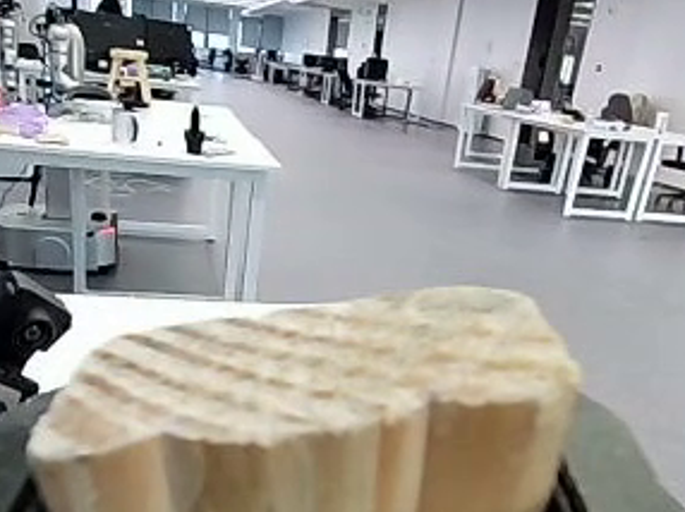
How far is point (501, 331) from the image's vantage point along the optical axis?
70 millimetres

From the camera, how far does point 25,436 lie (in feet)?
0.211

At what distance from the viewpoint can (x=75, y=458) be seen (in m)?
0.057

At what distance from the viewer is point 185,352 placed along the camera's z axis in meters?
0.070

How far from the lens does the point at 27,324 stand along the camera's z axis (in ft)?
1.128

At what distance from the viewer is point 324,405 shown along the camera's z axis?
62 millimetres

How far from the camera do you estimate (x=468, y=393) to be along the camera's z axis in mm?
61

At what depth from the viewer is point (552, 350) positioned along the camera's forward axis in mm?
67
